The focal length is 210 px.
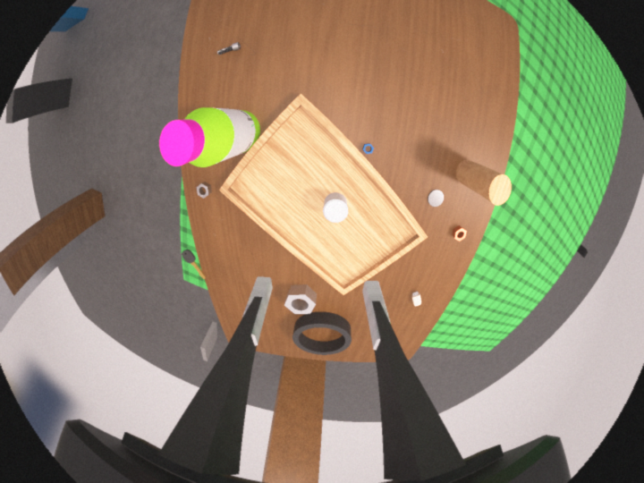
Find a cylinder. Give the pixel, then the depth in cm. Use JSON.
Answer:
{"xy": [335, 207], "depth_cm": 20.0}

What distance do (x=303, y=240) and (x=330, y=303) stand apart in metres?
0.11

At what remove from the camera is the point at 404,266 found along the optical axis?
26.6 centimetres

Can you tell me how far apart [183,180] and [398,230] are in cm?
26.6

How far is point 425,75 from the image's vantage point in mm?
149

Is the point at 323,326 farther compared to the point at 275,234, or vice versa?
the point at 323,326

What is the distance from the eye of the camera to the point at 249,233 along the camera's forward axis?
0.25 metres

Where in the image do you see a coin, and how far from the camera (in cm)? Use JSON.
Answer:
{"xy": [436, 198], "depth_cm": 21.3}

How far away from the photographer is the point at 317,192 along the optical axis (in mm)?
219

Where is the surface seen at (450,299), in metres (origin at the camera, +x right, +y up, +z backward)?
(0.207, -0.093, -0.295)

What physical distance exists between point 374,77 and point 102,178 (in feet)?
6.46

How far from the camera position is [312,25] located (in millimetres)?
130

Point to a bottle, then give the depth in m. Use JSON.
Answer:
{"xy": [208, 136], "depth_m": 0.116}

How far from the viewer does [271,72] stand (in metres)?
0.16

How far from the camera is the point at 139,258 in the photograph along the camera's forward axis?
4.427ft

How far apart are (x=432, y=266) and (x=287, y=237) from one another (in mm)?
195

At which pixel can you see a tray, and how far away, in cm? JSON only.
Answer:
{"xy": [300, 187], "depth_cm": 21.7}

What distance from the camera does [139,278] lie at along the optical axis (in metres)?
1.48

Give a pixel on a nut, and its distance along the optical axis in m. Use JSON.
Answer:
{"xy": [371, 149], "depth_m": 0.191}

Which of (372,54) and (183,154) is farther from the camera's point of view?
(372,54)

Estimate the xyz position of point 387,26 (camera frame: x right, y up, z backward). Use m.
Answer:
(0.064, 0.208, -0.125)
